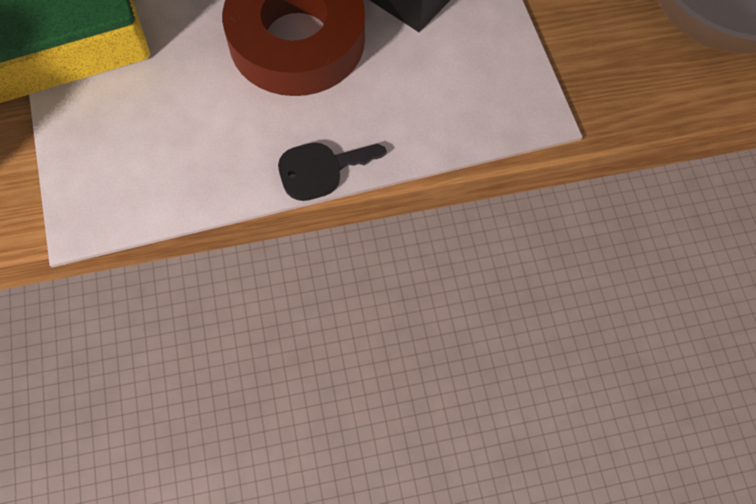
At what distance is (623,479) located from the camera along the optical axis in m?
1.030

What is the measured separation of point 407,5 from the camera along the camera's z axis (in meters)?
0.364

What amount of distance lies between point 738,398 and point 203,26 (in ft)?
3.239

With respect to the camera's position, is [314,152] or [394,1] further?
[394,1]

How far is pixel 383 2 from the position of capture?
37.5cm

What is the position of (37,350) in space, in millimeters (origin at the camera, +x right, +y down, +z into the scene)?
(-501, 145, 1085)

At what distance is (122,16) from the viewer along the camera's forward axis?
0.335m

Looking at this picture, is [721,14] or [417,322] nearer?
[721,14]

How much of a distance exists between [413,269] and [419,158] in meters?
0.799

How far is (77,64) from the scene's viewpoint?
13.76 inches

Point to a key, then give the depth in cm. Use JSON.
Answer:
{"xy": [320, 168], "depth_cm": 34.0}

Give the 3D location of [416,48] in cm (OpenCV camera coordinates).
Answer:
(1.9, -10.2, 37.1)

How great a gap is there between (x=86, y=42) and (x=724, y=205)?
110.1 cm

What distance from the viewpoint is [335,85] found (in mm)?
362

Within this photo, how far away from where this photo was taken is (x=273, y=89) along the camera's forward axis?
0.356 metres

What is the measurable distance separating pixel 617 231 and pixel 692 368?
0.778ft

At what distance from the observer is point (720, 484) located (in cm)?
102.9

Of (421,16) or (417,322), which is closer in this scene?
(421,16)
